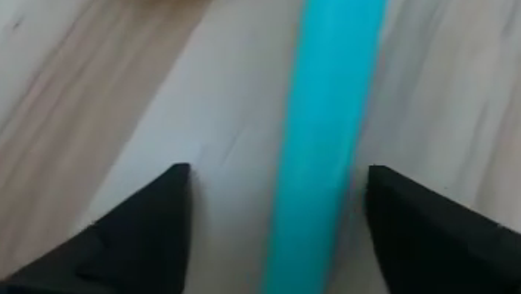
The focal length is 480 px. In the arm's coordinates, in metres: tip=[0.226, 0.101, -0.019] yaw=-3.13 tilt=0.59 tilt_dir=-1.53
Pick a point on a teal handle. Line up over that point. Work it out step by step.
Teal handle: pixel (344, 6)
Spot straight below the gripper: (280, 188)
Offset right in the picture ≈ 0.013 m
Offset up in the picture ≈ 0.038 m
Picture right, in the arm's axes = (cos(yaw), sin(yaw)) = (cos(-3.13), sin(-3.13)) = (-1.000, -0.012)
Picture up, in the arm's axes = (-sin(yaw), cos(yaw)) = (0.012, -1.000)
Move = offset right × picture right + offset up × picture up = 0.013 × (-1.000, -0.012) + 0.038 × (0.012, -1.000) = (-0.013, -0.038) m
Goal = tip + move = (0.226, 0.101) + (-0.013, -0.038) = (0.213, 0.063) m
Distance to move = √((-0.013)² + (-0.038)²) = 0.040 m
Already lined up (within 0.02 m)? 0.040 ≥ 0.02, so no
